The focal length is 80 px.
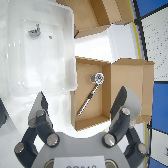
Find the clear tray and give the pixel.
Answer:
[73, 47]

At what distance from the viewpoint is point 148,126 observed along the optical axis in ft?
7.43

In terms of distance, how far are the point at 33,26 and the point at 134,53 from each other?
208.0 centimetres

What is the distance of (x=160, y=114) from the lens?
72.81 inches

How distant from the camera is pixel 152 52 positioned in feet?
5.12

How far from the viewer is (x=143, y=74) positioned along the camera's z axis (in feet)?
1.43

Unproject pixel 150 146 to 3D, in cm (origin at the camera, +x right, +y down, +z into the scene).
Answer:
(217.8, 206.4, 229.0)

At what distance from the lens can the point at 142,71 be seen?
43.3cm

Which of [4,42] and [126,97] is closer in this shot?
[126,97]

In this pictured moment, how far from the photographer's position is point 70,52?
29.4 centimetres

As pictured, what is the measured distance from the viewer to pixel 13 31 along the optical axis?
0.25 metres

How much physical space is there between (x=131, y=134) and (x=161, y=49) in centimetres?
217.5

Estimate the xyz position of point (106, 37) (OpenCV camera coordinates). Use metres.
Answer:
(0.142, -0.292, 0.468)

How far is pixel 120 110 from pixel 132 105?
0.048ft

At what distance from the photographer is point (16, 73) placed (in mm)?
266

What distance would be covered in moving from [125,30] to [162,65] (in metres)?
1.08

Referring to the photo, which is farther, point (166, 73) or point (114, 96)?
point (166, 73)

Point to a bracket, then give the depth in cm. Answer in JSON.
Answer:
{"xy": [34, 31], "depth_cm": 27.4}

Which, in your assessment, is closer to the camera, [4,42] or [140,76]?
[4,42]
